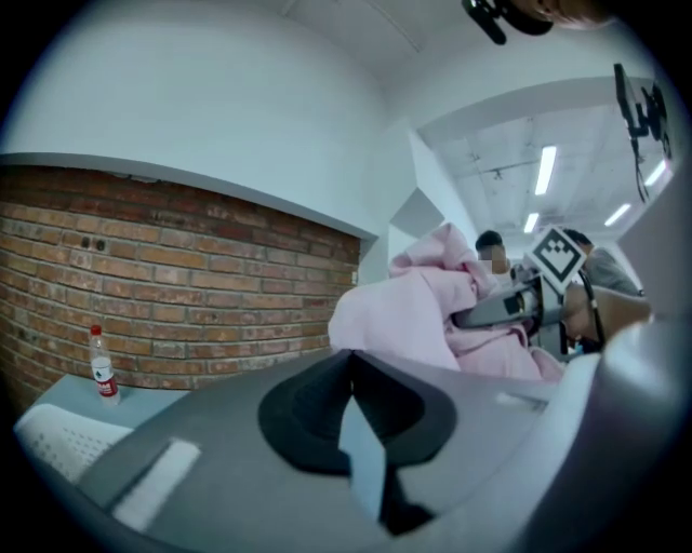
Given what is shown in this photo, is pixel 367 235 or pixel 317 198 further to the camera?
pixel 367 235

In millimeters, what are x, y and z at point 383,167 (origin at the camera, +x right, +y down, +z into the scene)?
(196, -569, 802)

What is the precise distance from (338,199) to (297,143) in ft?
0.893

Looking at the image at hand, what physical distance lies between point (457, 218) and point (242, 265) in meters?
2.672

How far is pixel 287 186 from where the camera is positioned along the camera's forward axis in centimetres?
48.6

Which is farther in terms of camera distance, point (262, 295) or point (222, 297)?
point (262, 295)

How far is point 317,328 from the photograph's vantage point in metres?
0.696

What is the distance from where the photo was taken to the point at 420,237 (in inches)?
37.40

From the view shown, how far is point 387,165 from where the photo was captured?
0.783 m

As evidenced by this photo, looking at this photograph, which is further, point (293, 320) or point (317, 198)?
point (293, 320)

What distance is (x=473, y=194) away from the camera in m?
2.626

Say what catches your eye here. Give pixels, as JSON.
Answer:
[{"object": "pink towel", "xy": [400, 314]}]

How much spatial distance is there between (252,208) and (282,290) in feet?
1.075

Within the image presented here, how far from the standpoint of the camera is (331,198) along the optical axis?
0.606 meters

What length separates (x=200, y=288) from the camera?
41.6cm

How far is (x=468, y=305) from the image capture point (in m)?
0.158

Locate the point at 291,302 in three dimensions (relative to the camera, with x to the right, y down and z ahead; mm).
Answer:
(-224, 128, 625)

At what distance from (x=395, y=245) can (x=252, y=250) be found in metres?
0.628
